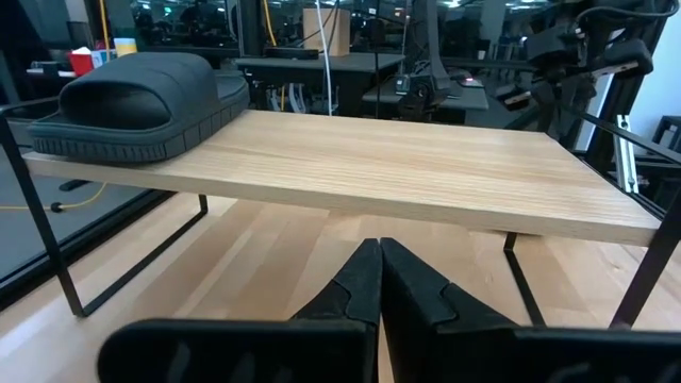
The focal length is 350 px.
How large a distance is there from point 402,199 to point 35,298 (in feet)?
1.235

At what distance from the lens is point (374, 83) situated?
111.9 centimetres

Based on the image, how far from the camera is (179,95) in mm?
251

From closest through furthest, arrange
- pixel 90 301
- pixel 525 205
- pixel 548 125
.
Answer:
pixel 525 205 < pixel 90 301 < pixel 548 125

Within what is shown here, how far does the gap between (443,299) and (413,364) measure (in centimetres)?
1.7

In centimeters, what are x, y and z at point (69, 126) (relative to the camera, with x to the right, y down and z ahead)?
(-18.0, -4.5, 22.3)

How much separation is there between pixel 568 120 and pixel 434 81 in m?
0.252

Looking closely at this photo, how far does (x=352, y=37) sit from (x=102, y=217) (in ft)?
4.012

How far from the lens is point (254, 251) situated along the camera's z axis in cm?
43.0

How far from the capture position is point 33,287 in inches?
13.59

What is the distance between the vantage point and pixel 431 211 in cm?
19.6

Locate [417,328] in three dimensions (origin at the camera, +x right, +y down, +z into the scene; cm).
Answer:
(1.5, 2.7, 7.1)

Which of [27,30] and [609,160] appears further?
[27,30]

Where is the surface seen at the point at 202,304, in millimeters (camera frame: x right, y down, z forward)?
(-138, 107, 334)

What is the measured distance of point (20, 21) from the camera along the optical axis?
303.2cm

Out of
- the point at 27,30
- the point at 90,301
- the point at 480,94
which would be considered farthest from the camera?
the point at 27,30

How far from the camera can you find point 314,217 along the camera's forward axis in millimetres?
523

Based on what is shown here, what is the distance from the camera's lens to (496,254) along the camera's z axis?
437 millimetres

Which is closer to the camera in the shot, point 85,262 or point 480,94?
point 85,262

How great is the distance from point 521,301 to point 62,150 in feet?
1.361

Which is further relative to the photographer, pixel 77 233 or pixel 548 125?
pixel 548 125

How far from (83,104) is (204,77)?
0.293 feet

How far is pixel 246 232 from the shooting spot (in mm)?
474
